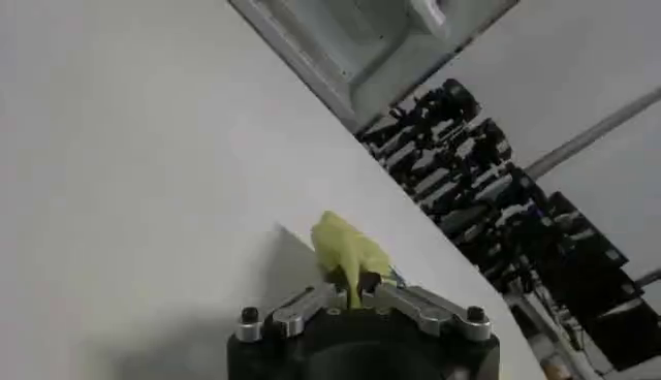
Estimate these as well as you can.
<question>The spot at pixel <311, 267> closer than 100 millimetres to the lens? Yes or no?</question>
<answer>no</answer>
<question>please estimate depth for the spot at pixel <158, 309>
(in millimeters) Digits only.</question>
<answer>146</answer>
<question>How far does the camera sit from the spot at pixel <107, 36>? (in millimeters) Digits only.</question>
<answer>233</answer>
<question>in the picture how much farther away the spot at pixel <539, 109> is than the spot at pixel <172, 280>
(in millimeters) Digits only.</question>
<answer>1517</answer>
